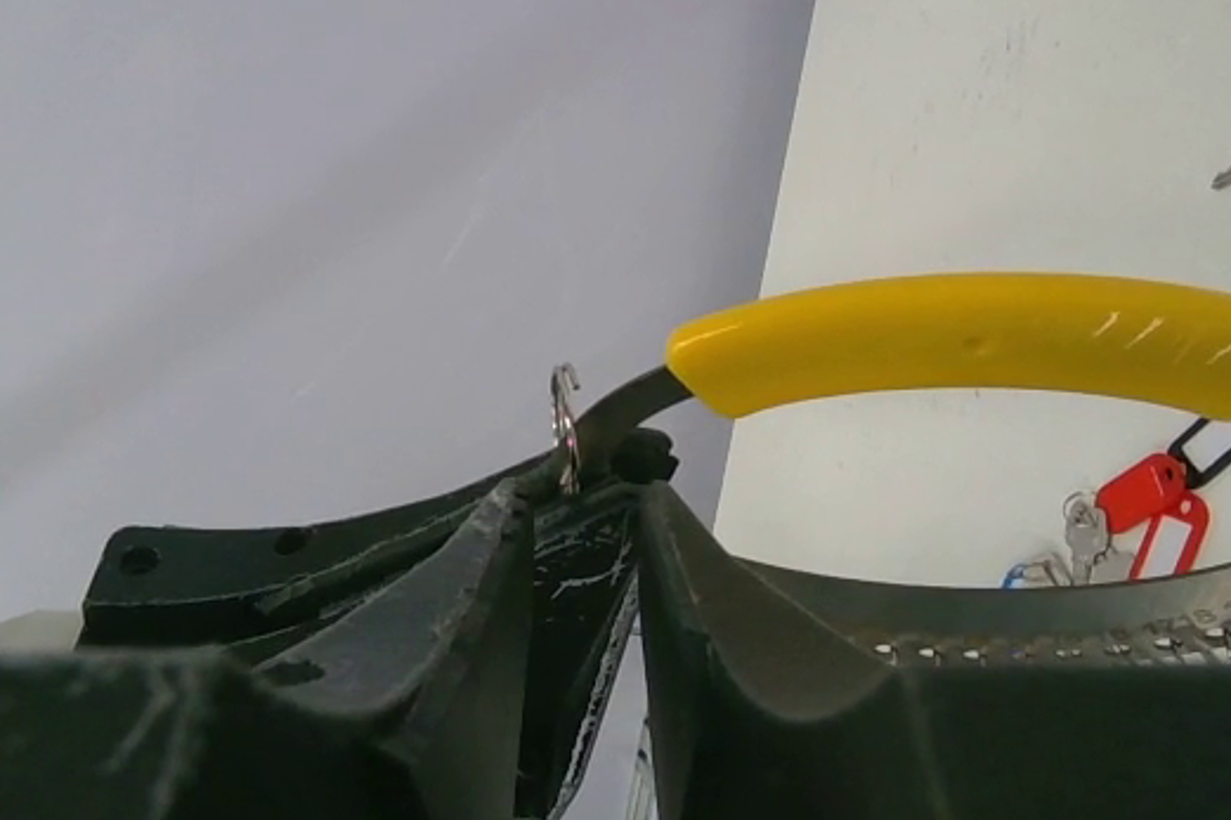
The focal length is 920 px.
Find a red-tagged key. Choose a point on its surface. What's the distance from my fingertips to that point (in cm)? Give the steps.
Where the fingertips would meet: at (585, 505), depth ≈ 14.9 cm
Red-tagged key: at (1149, 485), depth ≈ 37.2 cm
Forward = object depth - fingertip depth = 37.2 - 14.9 = 22.3 cm
Right of the fingertips ≈ 22.8 cm
Down from the fingertips ≈ 1.9 cm
Straight-line distance = √(forward² + right² + down²) = √(22.3² + 22.8² + 1.9²) = 31.9 cm
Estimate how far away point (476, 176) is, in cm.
76.3
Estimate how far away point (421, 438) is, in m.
0.763
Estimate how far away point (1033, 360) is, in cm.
11.9
